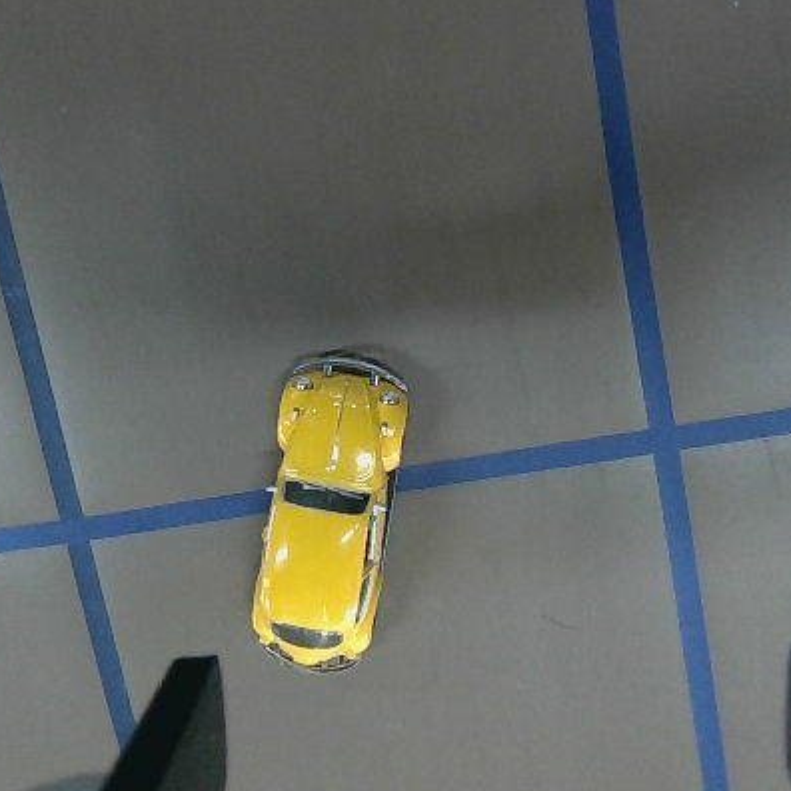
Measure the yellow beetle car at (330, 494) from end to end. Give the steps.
Real size ≈ 12.1 cm
Endpoints: (304, 667), (352, 353)
Size in pixels = sqrt((352 - 304)^2 + (667 - 353)^2) = 318 px
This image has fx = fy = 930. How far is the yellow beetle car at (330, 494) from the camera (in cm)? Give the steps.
Depth = focal length * real size / size in pixels = 930 * 12.1 / 318 = 35.4 cm
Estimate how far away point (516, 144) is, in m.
0.341
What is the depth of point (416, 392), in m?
0.360
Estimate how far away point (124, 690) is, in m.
0.388
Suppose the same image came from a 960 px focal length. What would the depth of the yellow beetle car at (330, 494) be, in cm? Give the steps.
Depth = focal length * real size / size in pixels = 960 * 12.1 / 318 = 36.5 cm
